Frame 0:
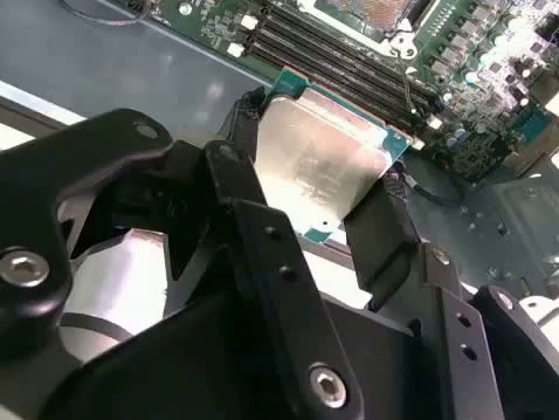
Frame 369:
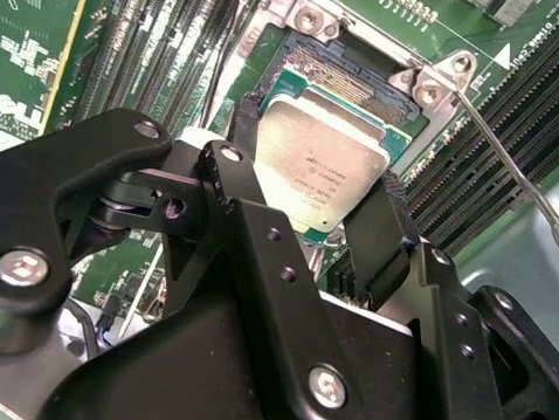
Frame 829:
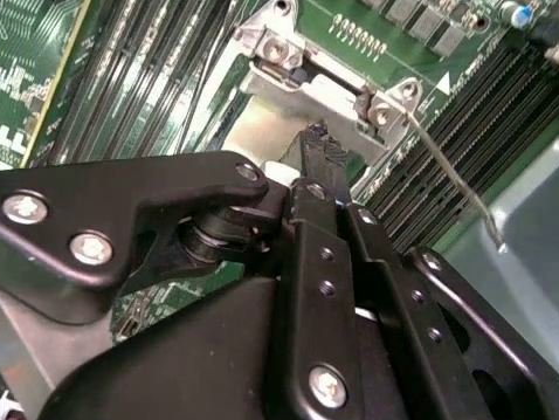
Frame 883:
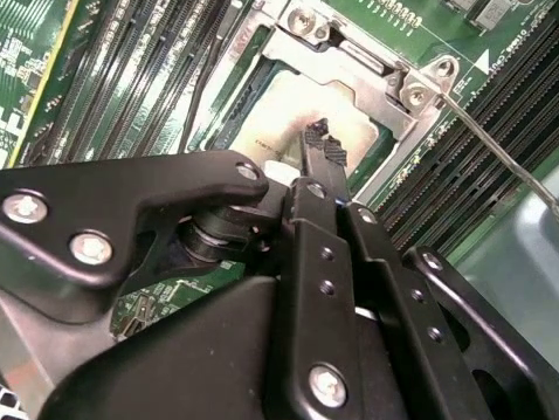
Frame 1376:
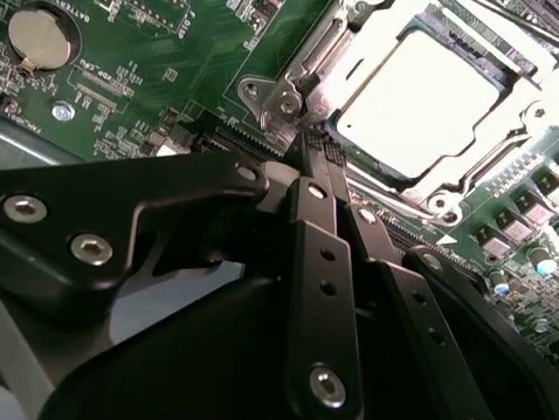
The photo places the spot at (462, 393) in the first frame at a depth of 0.077m.
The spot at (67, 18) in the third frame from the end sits 0.154m from the camera.
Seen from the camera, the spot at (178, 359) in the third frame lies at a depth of 0.067m.
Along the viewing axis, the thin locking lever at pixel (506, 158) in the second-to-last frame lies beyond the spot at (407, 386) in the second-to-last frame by 0.086m.
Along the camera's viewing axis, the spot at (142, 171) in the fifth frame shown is 0.096m out.
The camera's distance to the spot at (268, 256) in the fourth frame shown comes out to 0.115m.
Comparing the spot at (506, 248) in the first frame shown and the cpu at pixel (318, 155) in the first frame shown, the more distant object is the spot at (506, 248) in the first frame shown.
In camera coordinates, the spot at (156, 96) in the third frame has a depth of 0.167m.
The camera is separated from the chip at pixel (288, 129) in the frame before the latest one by 0.159m.
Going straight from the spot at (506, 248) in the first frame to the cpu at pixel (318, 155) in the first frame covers 0.190m.
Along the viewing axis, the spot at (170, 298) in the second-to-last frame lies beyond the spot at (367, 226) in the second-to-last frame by 0.083m.
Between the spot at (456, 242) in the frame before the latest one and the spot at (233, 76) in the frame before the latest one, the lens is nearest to the spot at (233, 76) in the frame before the latest one.
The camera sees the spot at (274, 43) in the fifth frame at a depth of 0.148m.
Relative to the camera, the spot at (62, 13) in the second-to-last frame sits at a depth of 0.143m.
